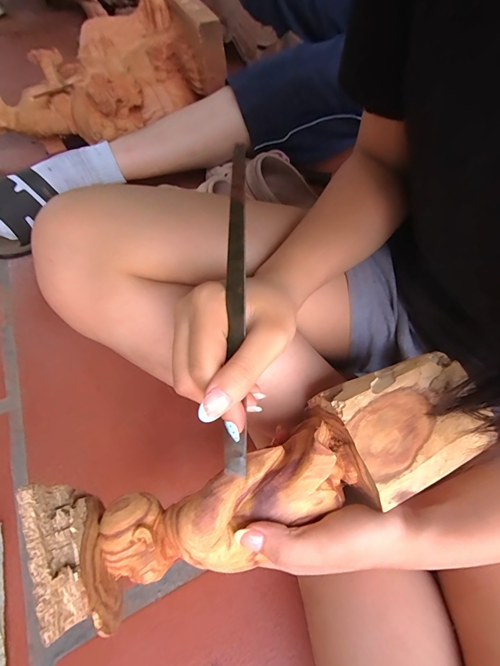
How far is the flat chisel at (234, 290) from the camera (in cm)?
18.8
